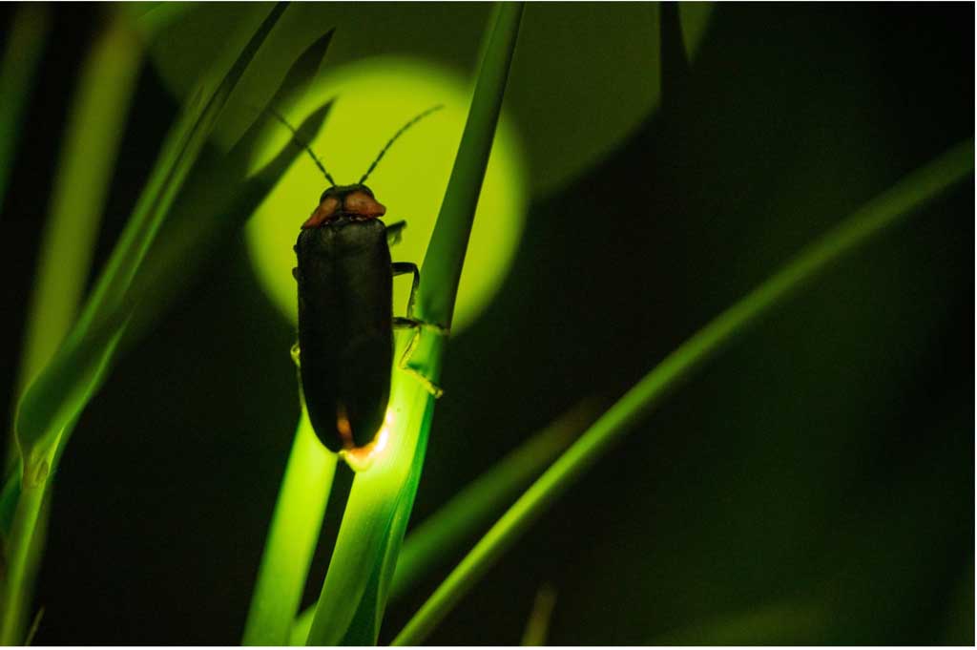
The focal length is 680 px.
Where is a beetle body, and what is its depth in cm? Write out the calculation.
Position in the image: (349, 314)
Opposite edges: (287, 120), (352, 466)
Span in the image = sqrt((352 - 287)^2 + (466 - 120)^2) = 352 px
True span: about 1.7 cm
Depth = focal length * true span / span in the image = 680 * 1.7 / 352 = 3.3 cm
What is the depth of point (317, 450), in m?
0.027
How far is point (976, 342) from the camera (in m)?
0.043
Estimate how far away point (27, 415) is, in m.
0.020
